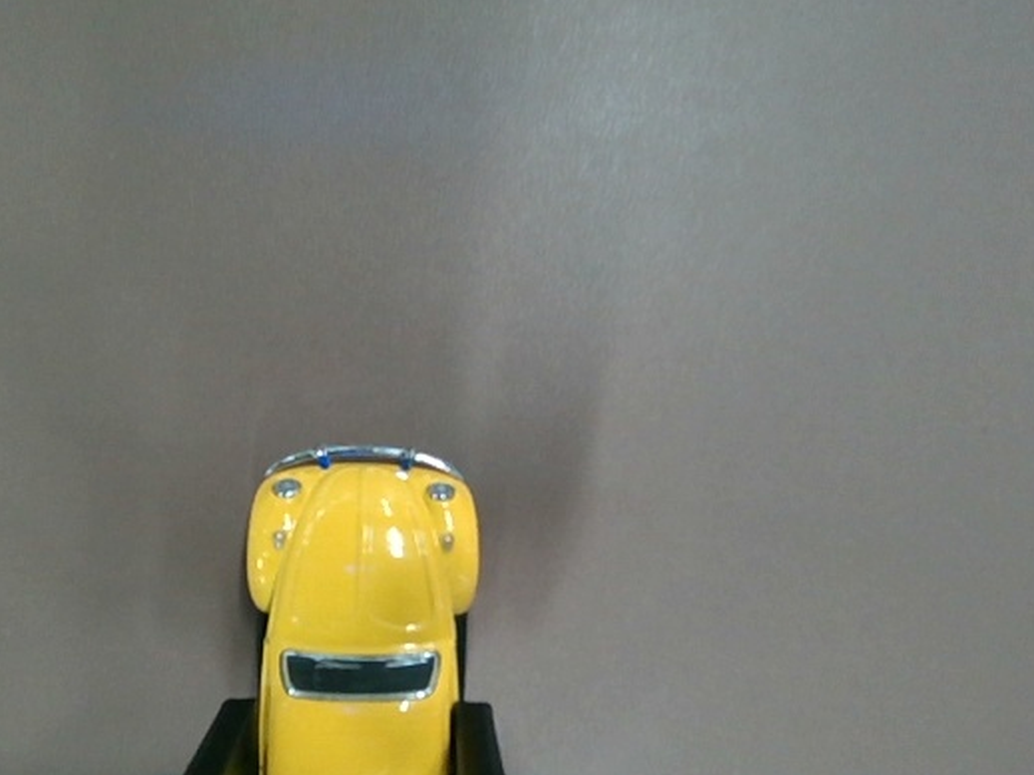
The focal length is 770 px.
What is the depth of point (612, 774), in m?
0.178
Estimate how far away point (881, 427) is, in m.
0.172
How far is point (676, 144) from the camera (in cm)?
16.7
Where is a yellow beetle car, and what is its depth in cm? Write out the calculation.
Pixel: (363, 530)
Edges: (259, 693), (459, 693)
Size in the image = 459 − 259 = 200 px
Real size ≈ 3.8 cm
Distance from the camera = focal length × real size / size in the image = 770 × 3.8 / 200 = 14.6 cm
